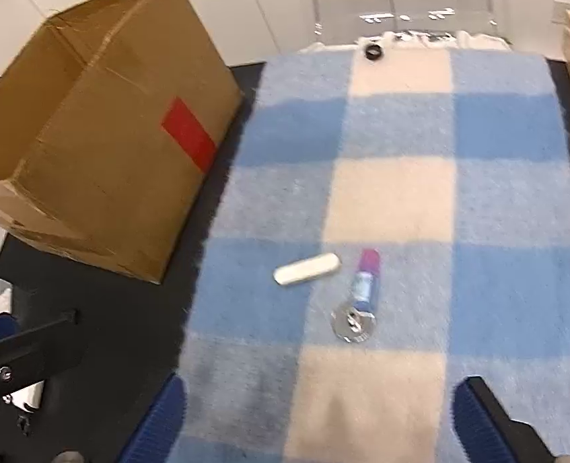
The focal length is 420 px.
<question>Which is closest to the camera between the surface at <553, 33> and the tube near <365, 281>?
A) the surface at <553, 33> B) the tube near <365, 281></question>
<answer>B</answer>
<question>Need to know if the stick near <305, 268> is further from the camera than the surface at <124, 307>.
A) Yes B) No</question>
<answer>B</answer>
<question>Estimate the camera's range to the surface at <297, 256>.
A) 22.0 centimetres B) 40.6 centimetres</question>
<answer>B</answer>
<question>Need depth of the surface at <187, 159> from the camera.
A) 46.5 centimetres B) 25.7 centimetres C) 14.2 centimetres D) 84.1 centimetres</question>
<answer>A</answer>
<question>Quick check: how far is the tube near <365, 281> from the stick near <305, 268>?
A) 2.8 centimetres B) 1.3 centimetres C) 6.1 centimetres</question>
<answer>C</answer>
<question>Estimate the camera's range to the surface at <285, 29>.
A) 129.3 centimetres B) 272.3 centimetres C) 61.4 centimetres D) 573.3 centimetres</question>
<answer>A</answer>
